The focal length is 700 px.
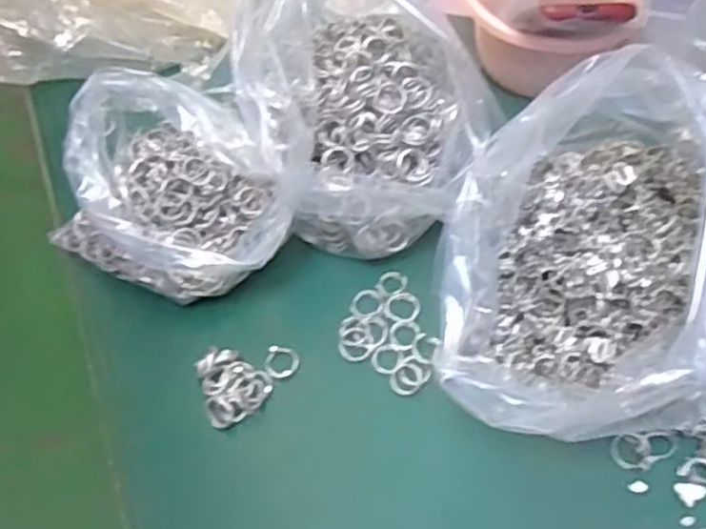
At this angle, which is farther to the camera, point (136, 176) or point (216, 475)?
point (136, 176)

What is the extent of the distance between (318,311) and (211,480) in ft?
0.421

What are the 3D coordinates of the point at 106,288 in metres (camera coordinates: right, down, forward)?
(-0.171, 0.015, 0.506)

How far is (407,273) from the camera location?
1.664ft

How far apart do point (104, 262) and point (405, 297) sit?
0.695 ft

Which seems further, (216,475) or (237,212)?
(237,212)

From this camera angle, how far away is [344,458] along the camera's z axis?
43.7 cm

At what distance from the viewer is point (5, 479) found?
1341 mm

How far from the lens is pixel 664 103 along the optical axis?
0.362m

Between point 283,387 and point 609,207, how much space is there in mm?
235

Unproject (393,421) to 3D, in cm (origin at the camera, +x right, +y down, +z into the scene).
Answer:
(2.6, 9.7, 44.8)

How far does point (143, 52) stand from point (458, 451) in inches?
16.74

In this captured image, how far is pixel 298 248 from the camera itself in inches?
20.65

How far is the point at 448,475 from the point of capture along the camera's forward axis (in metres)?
0.422

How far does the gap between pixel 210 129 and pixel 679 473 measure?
1.218ft

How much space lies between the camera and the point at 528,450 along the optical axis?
0.431m

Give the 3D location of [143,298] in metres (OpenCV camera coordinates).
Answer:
(-0.145, 0.022, 0.505)

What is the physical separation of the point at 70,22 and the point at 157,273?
0.899 feet

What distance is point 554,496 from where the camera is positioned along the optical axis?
1.363ft

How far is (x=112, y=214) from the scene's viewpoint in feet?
1.523
